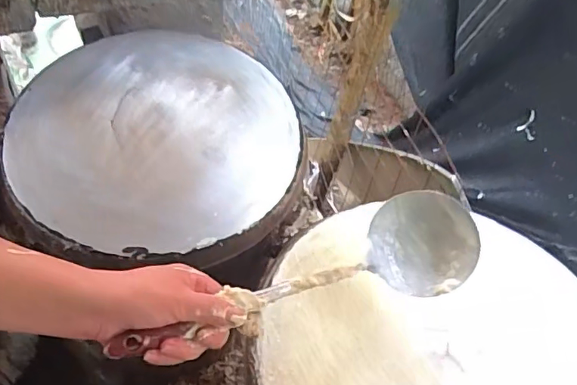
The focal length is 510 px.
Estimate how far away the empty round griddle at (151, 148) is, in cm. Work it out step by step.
Edge pixels: (2, 148), (304, 148)
Actual size ≈ 39.2 cm
Size in the image = 304 − 2 = 302 px
Distance = focal length × actual size / size in the image = 510 × 39.2 / 302 = 66.2 cm
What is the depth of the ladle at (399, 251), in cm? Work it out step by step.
Edge pixels: (107, 343), (474, 269)
Actual size ≈ 32.3 cm
Size in the image = √((474 − 107)² + (343 − 269)²) = 374 px
Distance = focal length × actual size / size in the image = 510 × 32.3 / 374 = 44.0 cm
